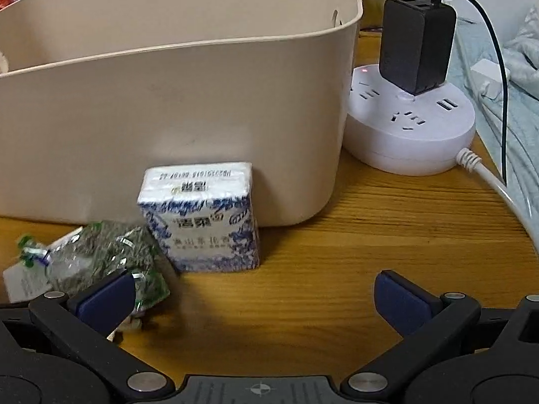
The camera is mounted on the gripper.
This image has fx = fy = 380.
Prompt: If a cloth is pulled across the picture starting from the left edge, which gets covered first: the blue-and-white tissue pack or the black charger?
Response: the blue-and-white tissue pack

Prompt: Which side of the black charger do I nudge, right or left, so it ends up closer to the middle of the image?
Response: right

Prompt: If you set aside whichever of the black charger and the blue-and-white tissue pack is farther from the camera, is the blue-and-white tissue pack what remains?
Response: yes

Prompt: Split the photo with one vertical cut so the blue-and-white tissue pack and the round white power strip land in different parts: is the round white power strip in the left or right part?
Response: right

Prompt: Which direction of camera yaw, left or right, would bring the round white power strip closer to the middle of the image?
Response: right

